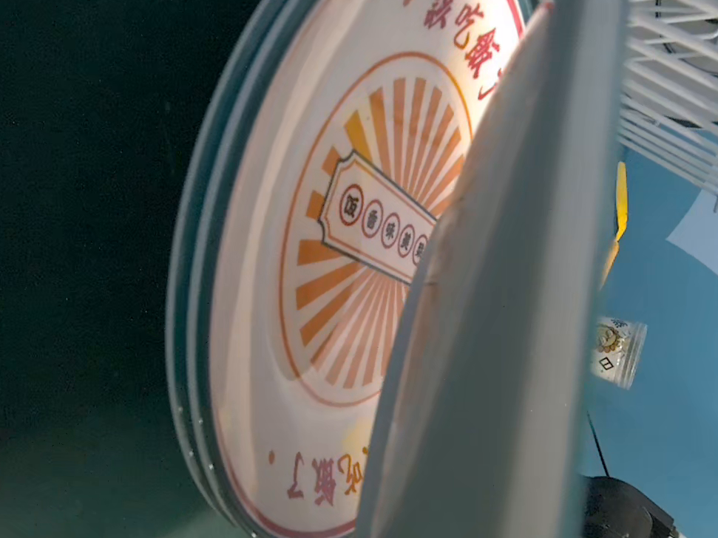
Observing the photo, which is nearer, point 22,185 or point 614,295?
point 22,185

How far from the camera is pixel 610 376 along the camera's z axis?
629 mm

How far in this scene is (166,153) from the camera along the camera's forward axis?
4.54 inches

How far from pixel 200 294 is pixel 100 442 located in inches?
2.10

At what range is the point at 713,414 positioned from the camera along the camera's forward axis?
67.6 centimetres

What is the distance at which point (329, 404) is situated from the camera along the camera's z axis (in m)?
0.146

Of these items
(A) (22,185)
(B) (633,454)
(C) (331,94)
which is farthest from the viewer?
(B) (633,454)

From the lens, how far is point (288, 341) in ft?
0.400

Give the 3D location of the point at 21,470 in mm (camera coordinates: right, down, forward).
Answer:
(-71, 40, 106)

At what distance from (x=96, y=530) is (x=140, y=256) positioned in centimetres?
6.7

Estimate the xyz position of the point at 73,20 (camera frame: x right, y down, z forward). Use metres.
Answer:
(-0.051, -0.042, 0.092)

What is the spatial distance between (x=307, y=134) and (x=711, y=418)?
795 mm

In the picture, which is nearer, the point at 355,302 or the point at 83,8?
the point at 83,8

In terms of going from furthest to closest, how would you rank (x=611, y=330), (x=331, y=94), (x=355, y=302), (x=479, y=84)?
(x=611, y=330) > (x=479, y=84) > (x=355, y=302) > (x=331, y=94)

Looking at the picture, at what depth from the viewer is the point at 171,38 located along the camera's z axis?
108 millimetres

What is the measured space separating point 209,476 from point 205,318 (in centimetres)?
3.6

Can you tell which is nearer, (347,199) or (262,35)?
(262,35)

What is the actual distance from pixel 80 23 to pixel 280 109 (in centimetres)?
3.8

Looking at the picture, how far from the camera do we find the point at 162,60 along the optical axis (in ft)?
0.354

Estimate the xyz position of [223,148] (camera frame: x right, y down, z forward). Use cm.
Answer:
(-2.5, -2.0, 9.3)

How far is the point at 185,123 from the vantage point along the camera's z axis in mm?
117

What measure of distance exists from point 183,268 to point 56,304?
0.099ft

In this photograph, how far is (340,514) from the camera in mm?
155
